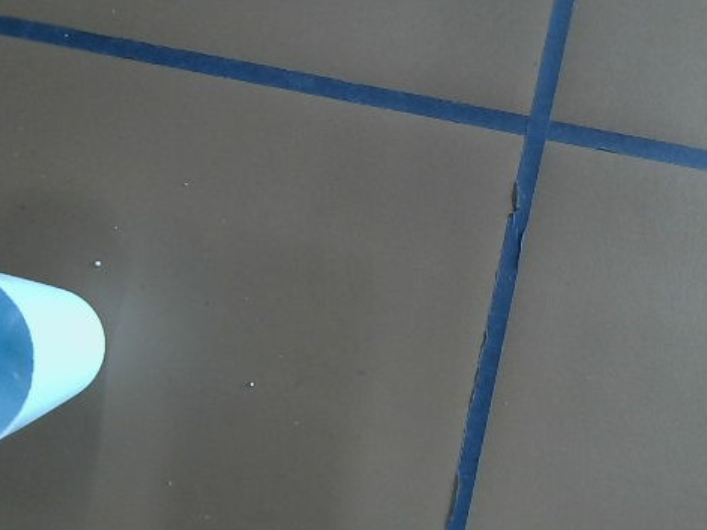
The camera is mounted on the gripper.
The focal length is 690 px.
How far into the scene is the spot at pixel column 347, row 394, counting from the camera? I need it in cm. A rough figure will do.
Its depth is about 35 cm.
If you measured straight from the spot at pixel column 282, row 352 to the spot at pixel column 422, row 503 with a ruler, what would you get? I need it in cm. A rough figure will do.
About 10 cm apart.
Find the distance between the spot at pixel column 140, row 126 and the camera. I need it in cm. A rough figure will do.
About 37 cm from the camera.
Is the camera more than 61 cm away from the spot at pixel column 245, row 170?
No
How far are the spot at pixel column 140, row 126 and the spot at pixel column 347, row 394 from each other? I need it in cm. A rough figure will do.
Somewhere around 17 cm.
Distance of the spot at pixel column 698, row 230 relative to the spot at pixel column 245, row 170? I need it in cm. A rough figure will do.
I'd say 23 cm.
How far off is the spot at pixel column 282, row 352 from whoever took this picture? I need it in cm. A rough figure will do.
The camera is 36 cm from the spot at pixel column 282, row 352.
